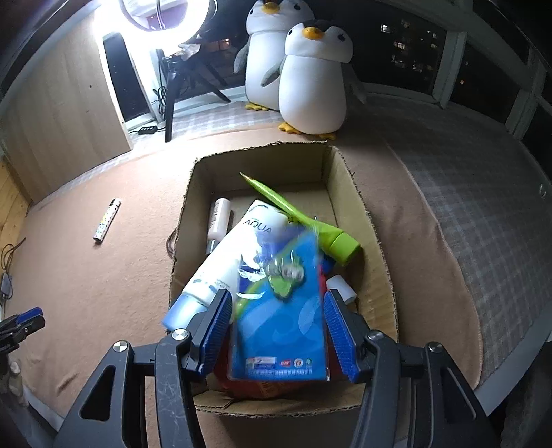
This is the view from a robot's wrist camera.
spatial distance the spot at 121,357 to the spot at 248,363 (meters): 0.07
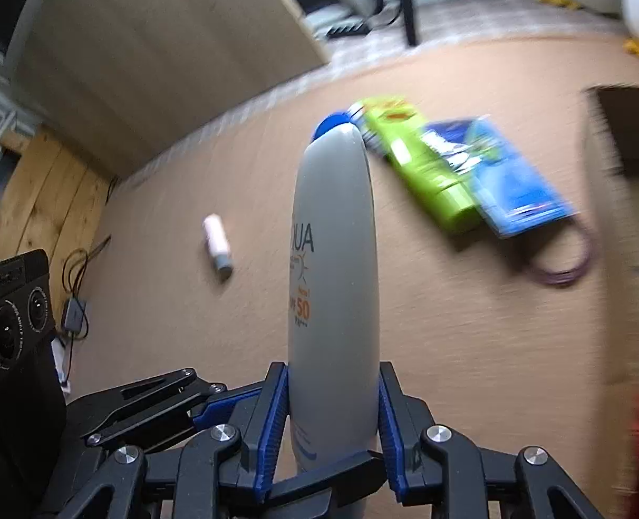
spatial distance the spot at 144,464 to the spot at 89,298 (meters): 0.61
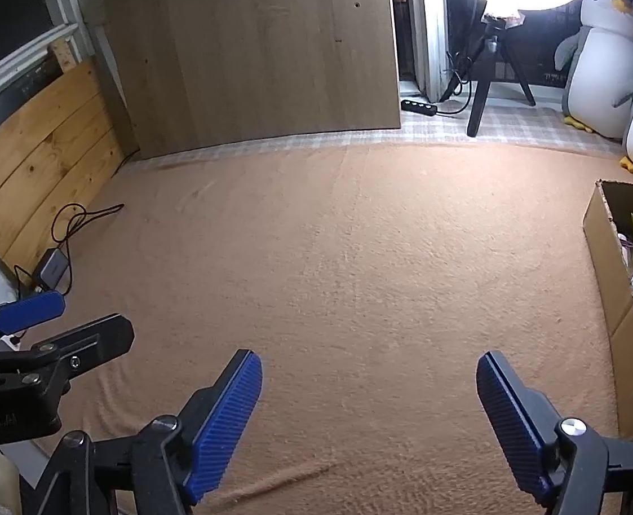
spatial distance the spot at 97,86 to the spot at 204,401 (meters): 0.82
